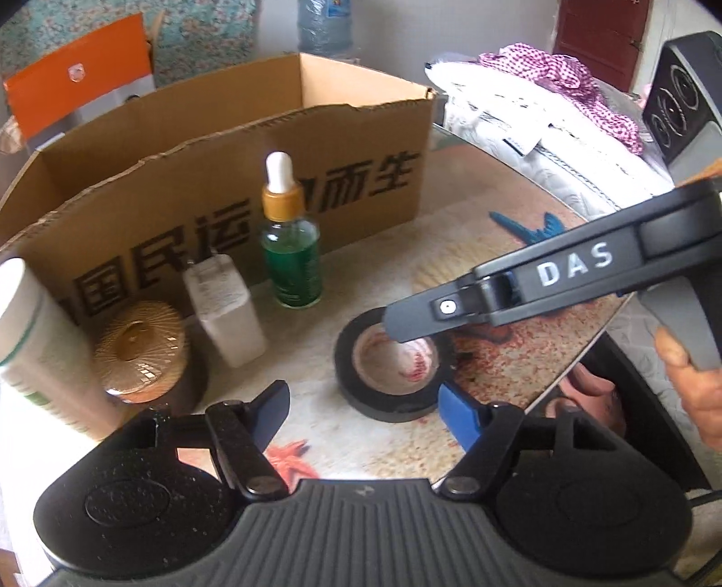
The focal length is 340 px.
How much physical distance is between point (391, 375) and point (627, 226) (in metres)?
0.15

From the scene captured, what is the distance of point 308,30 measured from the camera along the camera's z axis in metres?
1.16

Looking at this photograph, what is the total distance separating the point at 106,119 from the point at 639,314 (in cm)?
75.9

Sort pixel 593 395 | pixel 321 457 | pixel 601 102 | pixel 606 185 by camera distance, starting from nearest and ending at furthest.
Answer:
pixel 321 457 < pixel 606 185 < pixel 601 102 < pixel 593 395

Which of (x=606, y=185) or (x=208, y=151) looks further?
(x=606, y=185)

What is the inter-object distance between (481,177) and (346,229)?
7.69 inches

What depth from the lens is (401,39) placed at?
1.50m

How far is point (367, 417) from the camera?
175 mm

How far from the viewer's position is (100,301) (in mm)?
155

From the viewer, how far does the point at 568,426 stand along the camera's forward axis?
0.07 meters

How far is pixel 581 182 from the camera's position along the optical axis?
416mm

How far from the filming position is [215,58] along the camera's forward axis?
1.17m

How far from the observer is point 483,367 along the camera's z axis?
19.5 cm

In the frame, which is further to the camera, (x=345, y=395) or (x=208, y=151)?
(x=345, y=395)

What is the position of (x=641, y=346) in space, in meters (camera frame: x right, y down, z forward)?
(0.457, 0.062, 0.408)

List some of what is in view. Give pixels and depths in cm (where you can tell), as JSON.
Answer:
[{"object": "black tape roll", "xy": [392, 366], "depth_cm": 19.4}, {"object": "white charger", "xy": [224, 311], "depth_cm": 15.6}, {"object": "green dropper bottle", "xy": [291, 257], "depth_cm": 18.2}, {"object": "gold-lidded jar", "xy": [139, 356], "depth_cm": 14.2}, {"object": "orange box", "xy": [81, 72]}, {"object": "dark speaker", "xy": [686, 99]}]

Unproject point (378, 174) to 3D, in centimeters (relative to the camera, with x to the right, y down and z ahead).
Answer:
(1.1, -9.1, 21.8)

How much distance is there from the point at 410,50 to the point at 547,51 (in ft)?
4.79
